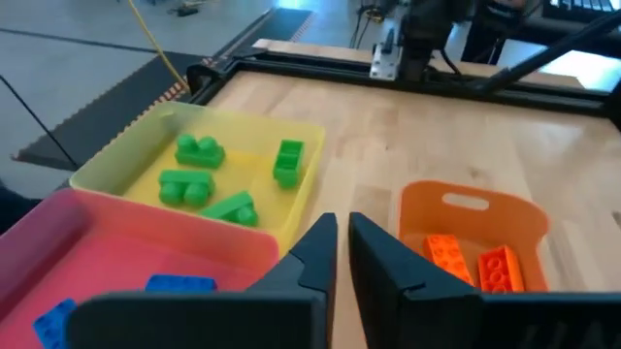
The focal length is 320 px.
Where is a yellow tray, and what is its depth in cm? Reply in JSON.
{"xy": [119, 174], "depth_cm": 40.1}
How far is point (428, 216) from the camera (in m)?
0.354
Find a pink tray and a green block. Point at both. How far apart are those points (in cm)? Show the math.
Pink tray: at (84, 248), depth: about 35.2 cm
Green block: at (201, 153), depth: about 43.4 cm
Difference across the image: about 15.4 cm
Depth difference = 43.4 - 35.2 = 8.2 cm
Distance = sqrt(difference across the image^2 + depth difference^2) = sqrt(15.4^2 + 8.2^2) = 17.4 cm
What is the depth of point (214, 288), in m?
0.309
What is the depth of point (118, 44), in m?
2.906
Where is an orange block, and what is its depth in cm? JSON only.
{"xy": [499, 267], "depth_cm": 30.9}
